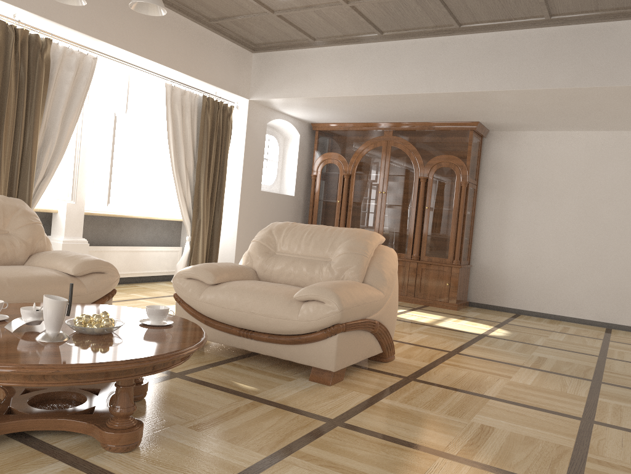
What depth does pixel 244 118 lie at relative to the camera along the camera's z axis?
6592 millimetres

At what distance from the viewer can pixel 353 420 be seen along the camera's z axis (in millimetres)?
2586

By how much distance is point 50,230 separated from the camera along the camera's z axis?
546cm

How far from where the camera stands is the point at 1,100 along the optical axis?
4.14 metres

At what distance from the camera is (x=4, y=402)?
2.19 m

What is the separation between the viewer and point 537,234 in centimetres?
680

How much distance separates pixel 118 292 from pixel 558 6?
491 centimetres

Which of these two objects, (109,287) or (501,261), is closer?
(109,287)

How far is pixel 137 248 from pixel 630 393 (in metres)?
5.02

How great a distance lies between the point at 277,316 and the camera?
128 inches

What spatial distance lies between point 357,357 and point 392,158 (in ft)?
14.0

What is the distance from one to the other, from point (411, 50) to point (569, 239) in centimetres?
303

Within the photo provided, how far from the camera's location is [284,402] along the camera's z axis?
109 inches

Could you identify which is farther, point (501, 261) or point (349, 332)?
point (501, 261)

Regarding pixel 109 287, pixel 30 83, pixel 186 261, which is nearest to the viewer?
pixel 109 287

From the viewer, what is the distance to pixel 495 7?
4720 millimetres

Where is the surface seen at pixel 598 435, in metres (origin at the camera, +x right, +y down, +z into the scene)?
(1.40, 0.98, 2.70)

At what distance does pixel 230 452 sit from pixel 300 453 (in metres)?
0.27

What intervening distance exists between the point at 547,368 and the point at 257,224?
3.98 meters

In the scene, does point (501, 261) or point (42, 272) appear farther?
point (501, 261)

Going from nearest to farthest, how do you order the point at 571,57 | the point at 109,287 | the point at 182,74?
the point at 109,287 → the point at 571,57 → the point at 182,74

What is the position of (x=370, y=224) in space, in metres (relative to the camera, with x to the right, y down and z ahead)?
(0.73, -0.16, 7.31)

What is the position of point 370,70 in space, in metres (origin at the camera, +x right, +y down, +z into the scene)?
(0.58, -1.76, 5.78)
